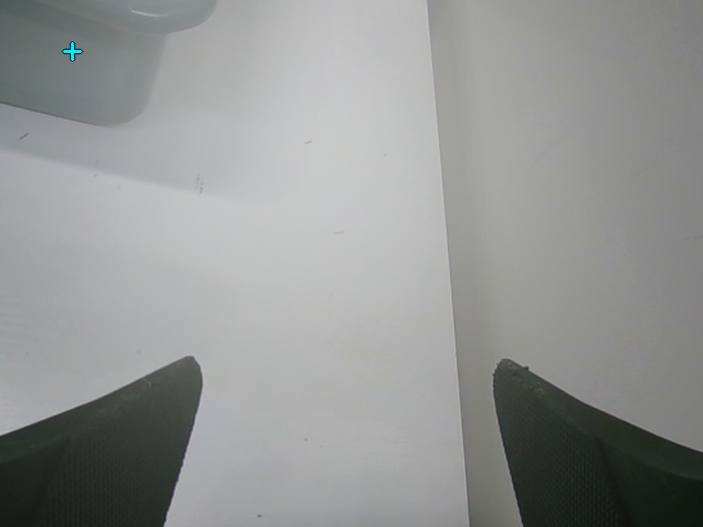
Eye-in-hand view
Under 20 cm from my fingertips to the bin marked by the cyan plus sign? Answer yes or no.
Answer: No.
